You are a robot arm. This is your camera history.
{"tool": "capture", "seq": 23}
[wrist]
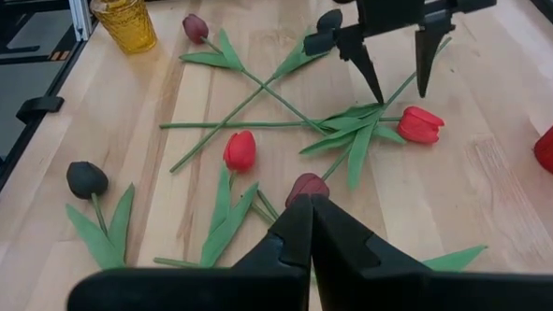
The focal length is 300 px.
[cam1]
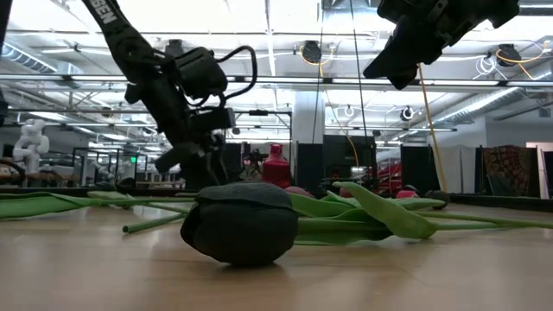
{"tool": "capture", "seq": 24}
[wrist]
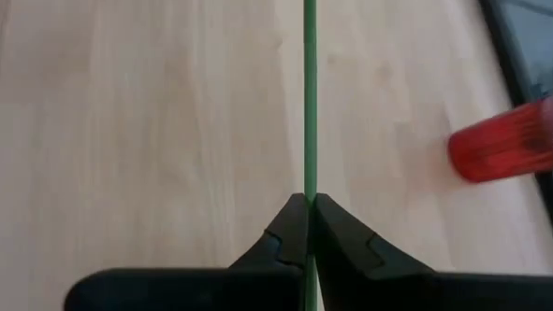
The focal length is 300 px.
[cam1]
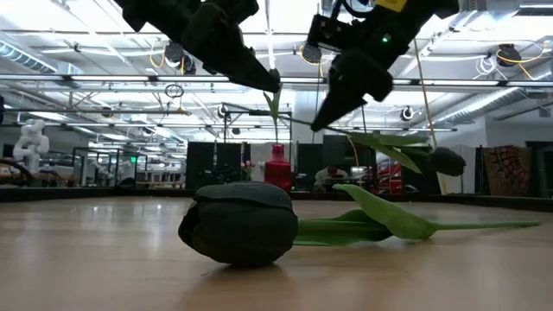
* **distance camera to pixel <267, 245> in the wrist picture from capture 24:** 7 cm
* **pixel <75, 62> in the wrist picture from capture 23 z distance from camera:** 49 cm
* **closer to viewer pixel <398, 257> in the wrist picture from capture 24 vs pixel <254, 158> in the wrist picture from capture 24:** pixel <398, 257> in the wrist picture from capture 24
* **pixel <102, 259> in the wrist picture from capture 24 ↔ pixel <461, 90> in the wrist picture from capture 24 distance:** 37 cm
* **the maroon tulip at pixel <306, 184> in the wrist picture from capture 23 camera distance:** 29 cm
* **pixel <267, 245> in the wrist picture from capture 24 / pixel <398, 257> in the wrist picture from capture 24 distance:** 3 cm
